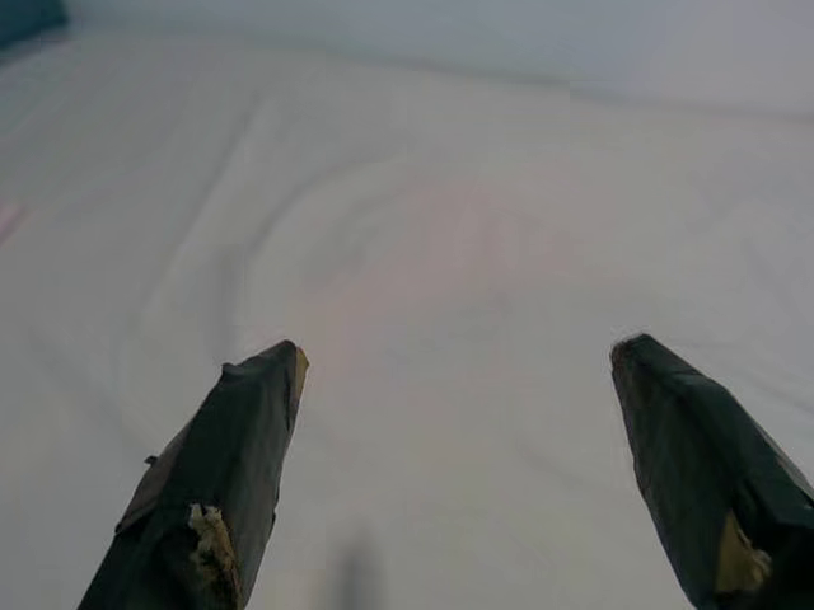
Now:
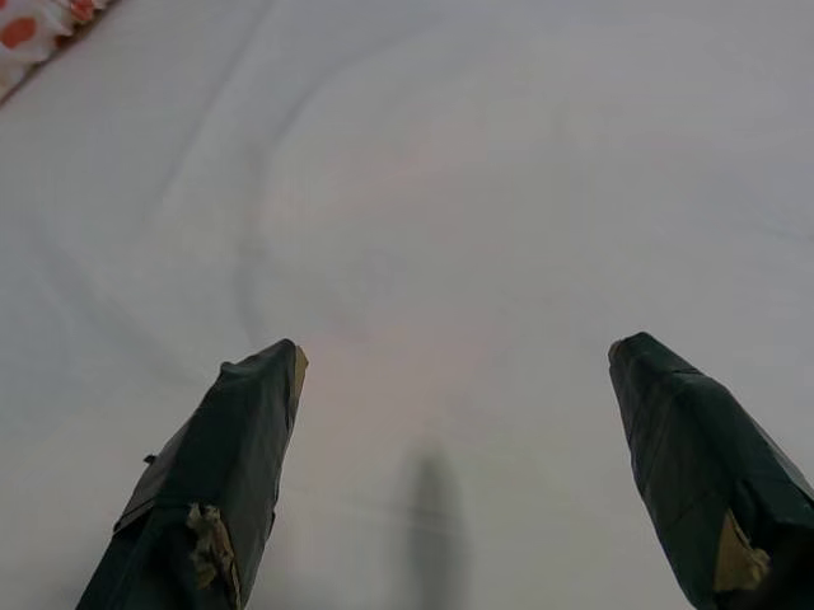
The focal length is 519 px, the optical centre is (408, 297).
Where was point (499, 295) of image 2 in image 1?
[440, 391]
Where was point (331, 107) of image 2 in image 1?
[301, 221]
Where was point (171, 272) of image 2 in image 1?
[159, 370]
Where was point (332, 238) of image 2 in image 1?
[301, 340]
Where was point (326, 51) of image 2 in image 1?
[298, 170]
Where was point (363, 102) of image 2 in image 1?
[329, 217]
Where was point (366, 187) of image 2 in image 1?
[331, 295]
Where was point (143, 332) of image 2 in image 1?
[133, 424]
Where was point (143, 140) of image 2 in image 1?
[134, 248]
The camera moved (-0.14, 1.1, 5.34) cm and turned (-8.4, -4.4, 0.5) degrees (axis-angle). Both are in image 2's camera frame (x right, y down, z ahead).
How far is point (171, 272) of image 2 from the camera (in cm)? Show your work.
Match in image 1: (159, 370)
Lens distortion: small
With the camera's turn undone = (159, 370) rotated by (8.4, 4.4, -0.5) degrees = (209, 294)
Disparity in x = 209 - 171 = 38 px
Pixels from centre = 209 - 408 = -199 px
Depth = (focal length × move right - pixels from centre × move ahead) / disparity = (519 × (-0.14) - (-199) × 5.34) / 38 = (-72.66 - (-1062.66)) / 38 = 990 / 38 = 26.1 cm
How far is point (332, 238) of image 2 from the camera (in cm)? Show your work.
Match in image 1: (301, 340)
Lens distortion: small
With the camera's turn undone = (301, 340) rotated by (8.4, 4.4, -0.5) degrees = (342, 264)
Disparity in y = 264 - 238 = 26 px
Pixels from centre = 264 - 297 = -33 px
Depth = (focal length × move down - pixels from centre × move ahead) / disparity = (519 × 1.1 - (-33) × 5.34) / 26 = (570.9 - (-176.22)) / 26 = 747.12 / 26 = 28.7 cm
